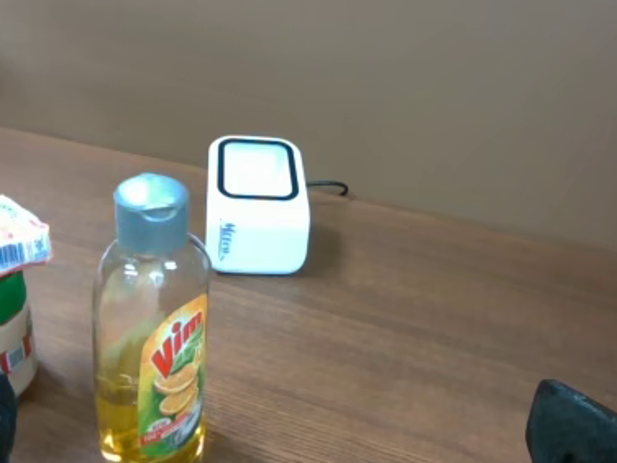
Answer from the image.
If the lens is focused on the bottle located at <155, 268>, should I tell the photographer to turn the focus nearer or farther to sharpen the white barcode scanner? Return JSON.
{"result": "farther"}
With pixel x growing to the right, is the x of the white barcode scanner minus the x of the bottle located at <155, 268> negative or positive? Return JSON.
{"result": "positive"}
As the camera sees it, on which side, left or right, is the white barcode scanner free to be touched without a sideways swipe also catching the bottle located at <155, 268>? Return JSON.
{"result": "right"}
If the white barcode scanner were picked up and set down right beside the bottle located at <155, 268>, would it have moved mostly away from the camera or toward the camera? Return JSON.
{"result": "toward the camera"}
